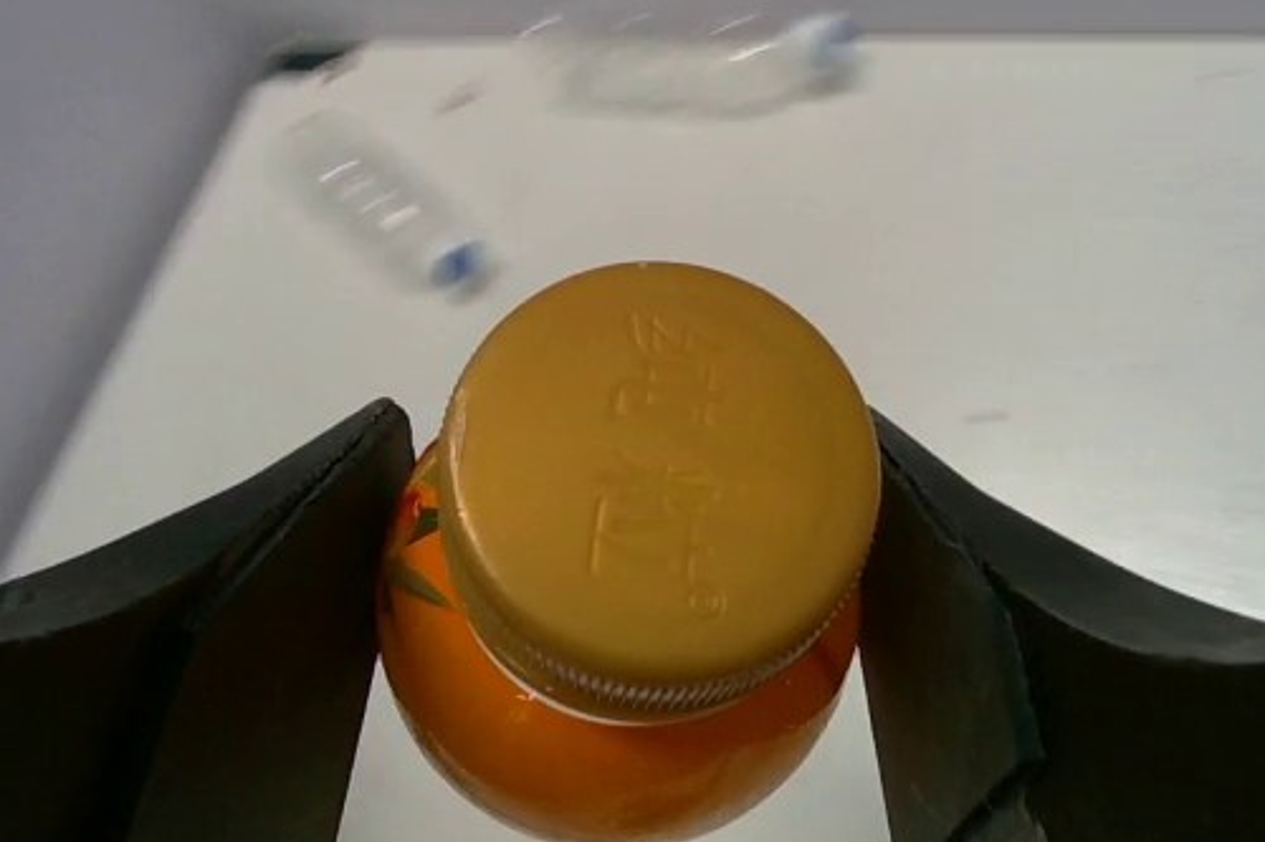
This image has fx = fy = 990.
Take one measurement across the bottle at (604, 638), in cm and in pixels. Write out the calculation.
True size ≈ 6.5 cm
Edges: (531, 834), (738, 282)
Size in pixels = √((738 - 531)² + (834 - 282)²) = 590 px
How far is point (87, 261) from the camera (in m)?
0.837
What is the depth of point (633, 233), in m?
0.616
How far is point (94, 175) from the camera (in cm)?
83.3
